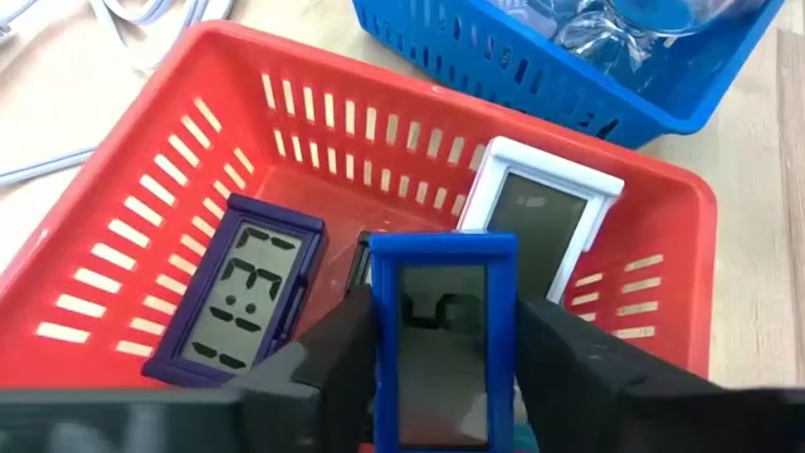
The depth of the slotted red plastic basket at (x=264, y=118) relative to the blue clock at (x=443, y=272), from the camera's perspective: farther.
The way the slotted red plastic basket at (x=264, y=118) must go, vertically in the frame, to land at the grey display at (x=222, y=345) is down.
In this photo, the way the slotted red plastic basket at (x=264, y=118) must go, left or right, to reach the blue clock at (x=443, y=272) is right.
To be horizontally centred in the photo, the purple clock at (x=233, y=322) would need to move right.
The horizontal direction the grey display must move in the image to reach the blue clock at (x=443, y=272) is right.
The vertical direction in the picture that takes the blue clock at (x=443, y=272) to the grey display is down.
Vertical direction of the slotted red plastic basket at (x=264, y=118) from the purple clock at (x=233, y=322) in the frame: up
